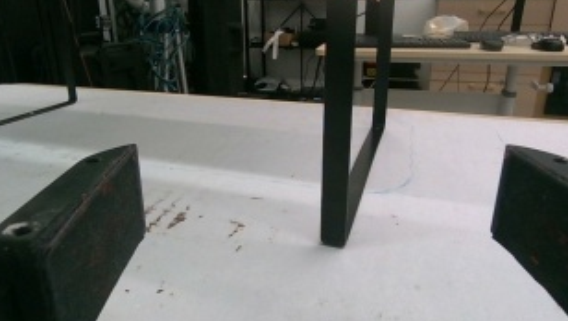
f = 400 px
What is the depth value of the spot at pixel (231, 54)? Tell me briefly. Looks like 244.8 cm.
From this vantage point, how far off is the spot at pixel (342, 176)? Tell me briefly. Approximately 17.5 cm.
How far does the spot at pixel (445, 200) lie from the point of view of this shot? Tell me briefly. Close to 23.9 cm.
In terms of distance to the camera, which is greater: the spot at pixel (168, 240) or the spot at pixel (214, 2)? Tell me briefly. It's the spot at pixel (214, 2).
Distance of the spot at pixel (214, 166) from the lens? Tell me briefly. 28.9 cm, roughly.
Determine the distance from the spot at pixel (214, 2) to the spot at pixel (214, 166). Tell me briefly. That's roughly 224.4 cm.
